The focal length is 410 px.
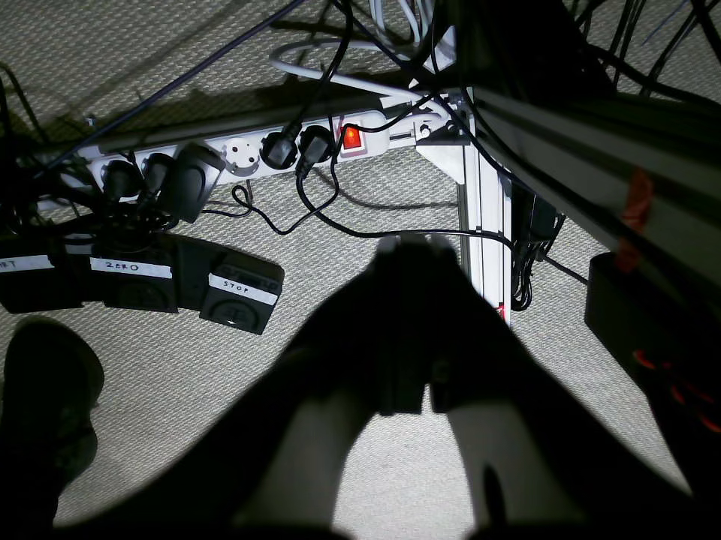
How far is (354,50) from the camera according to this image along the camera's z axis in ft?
1.510

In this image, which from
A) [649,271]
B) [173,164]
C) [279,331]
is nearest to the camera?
[649,271]

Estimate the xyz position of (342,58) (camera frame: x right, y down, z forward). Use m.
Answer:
(-0.019, -0.236, 0.463)

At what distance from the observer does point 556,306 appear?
0.623 m

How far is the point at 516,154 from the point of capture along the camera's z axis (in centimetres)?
28.8

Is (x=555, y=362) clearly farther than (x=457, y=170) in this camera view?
Yes

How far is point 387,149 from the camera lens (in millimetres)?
446

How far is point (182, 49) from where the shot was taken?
0.472 meters

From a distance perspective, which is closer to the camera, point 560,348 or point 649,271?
point 649,271

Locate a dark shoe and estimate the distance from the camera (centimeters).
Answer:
(44,406), 59.9 centimeters

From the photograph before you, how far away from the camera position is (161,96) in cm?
49.6

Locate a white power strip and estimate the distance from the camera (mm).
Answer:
(242, 153), 447 mm

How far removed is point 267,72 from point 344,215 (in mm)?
185

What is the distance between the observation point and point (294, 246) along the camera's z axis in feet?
1.830

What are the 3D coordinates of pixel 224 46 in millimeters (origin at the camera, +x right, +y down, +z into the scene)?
(-147, -246, 469)

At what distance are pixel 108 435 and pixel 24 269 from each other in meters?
0.330

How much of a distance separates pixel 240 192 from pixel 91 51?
0.207 m

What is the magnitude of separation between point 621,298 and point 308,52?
429 millimetres

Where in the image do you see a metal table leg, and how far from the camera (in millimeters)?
(484, 211), 486 millimeters

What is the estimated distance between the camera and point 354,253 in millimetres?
560
